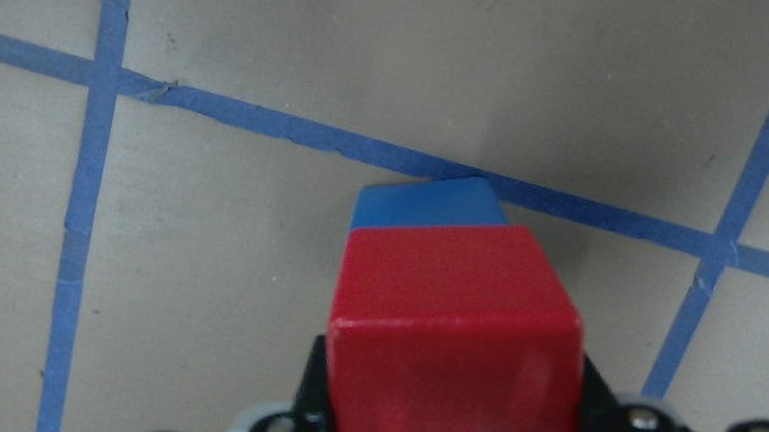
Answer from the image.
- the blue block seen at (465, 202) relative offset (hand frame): right: 1.0 cm, up: 3.8 cm, forward: 3.8 cm
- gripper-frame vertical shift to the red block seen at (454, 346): up: 2.5 cm
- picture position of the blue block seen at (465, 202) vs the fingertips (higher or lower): higher
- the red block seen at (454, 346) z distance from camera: 11.6 cm
